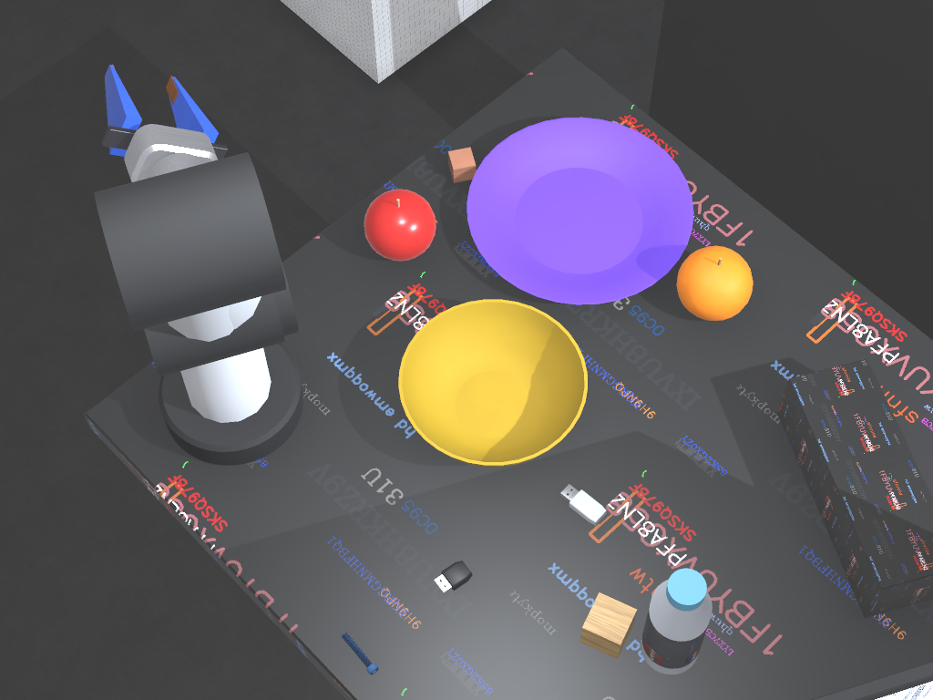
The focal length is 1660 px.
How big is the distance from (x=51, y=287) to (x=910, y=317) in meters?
1.20

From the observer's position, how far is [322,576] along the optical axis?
1.42m

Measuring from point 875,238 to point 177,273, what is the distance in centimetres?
98.1

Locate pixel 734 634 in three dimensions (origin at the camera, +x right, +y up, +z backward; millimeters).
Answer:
(225, -238, -1392)

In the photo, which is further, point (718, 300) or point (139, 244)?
point (718, 300)

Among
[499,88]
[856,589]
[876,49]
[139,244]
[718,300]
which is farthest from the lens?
[499,88]

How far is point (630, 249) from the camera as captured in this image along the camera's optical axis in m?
1.58

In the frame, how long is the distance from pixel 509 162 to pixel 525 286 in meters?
0.15

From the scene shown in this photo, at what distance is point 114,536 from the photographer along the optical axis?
2.17m

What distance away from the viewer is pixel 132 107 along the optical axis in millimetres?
1450

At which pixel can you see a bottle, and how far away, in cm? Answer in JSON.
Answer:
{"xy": [676, 622], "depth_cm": 128.7}

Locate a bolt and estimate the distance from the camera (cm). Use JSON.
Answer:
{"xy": [360, 654], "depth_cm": 137.9}

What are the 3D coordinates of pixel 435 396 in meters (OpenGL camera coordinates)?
(-0.027, -0.041, -1.495)

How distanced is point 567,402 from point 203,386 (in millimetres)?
320

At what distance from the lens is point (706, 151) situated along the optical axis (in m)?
1.97

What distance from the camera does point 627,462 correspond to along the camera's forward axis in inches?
57.95

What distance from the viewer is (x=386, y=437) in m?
1.49

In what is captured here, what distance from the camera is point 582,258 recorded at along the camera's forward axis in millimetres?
1574

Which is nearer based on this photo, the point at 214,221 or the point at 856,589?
the point at 214,221
